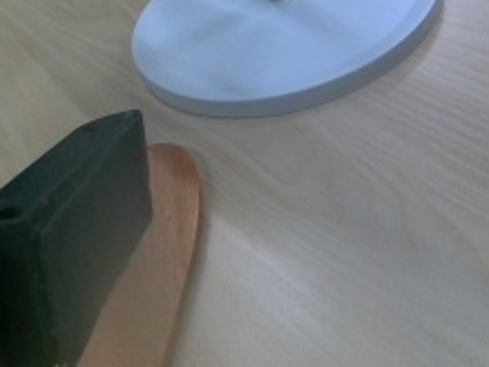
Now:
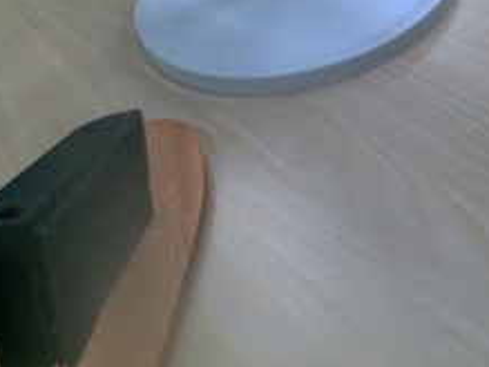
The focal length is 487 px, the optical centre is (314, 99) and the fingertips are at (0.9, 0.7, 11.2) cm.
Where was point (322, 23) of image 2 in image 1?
[311, 44]
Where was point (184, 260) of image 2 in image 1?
[181, 279]
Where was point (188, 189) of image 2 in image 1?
[185, 210]
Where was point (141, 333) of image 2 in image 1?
[141, 351]
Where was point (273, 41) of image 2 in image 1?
[264, 63]
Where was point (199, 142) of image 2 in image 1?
[194, 164]
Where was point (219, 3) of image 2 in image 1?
[214, 29]
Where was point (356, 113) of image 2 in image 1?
[344, 130]
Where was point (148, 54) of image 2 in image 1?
[145, 81]
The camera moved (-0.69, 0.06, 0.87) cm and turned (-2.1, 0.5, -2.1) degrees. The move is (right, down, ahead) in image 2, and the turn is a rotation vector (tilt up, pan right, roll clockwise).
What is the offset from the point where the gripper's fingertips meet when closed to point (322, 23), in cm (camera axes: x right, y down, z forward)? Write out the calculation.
Match in image 1: (311, 44)
Lens distortion: small
With the camera's turn undone = (311, 44) rotated by (2.1, -0.5, 2.1) degrees = (309, 26)
Parallax in x = 309 - 322 = -13 px
Pixels from centre = 309 - 314 = -5 px
Depth = (focal length × move right - pixels from centre × move ahead) / parallax = (487 × (-0.69) - (-5) × 0.87) / (-13) = (-336.03 - (-4.35)) / (-13) = -331.68 / (-13) = 25.5 cm
Right of the camera = (x - centre x) × depth / focal length = (322 - 314) × 25.5 / 487 = 0.4 cm
Down from the camera = (y - centre y) × depth / focal length = (23 - 99) × 25.5 / 487 = -4.0 cm
From the fingertips = (right, down, depth) - fingertips = (0.4, -4.0, 25.5) - (0.9, 0.7, 11.2) = (-0.5, -4.7, 14.3) cm
Would closing now pinch that exact spot? no
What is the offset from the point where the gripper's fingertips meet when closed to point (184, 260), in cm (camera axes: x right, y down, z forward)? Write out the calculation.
Match in image 1: (181, 279)
Lens distortion: small
With the camera's turn undone = (181, 279) rotated by (2.1, -0.5, 2.1) degrees = (172, 254)
Parallax in x = 172 - 184 = -12 px
Pixels from centre = 172 - 314 = -142 px
Depth = (focal length × move right - pixels from centre × move ahead) / parallax = (487 × (-0.69) - (-142) × 0.87) / (-12) = (-336.03 - (-123.54)) / (-12) = -212.49 / (-12) = 17.7 cm
Right of the camera = (x - centre x) × depth / focal length = (184 - 314) × 17.7 / 487 = -4.7 cm
Down from the camera = (y - centre y) × depth / focal length = (260 - 99) × 17.7 / 487 = 5.9 cm
From the fingertips = (right, down, depth) - fingertips = (-4.7, 5.9, 17.7) - (0.9, 0.7, 11.2) = (-5.6, 5.2, 6.5) cm
Would closing now pinch that exact spot? no
